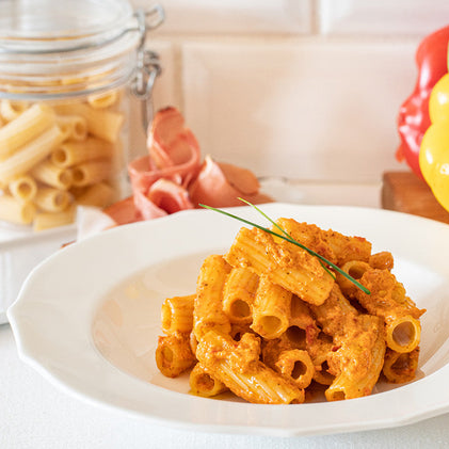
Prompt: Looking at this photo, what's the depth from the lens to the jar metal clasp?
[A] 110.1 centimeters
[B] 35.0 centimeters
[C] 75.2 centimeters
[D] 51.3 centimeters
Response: C

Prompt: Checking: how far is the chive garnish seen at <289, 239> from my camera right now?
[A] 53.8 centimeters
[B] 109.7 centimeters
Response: A

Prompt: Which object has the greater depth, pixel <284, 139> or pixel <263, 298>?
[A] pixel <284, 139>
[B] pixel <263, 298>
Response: A

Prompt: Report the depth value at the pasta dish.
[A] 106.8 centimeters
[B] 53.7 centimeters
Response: B

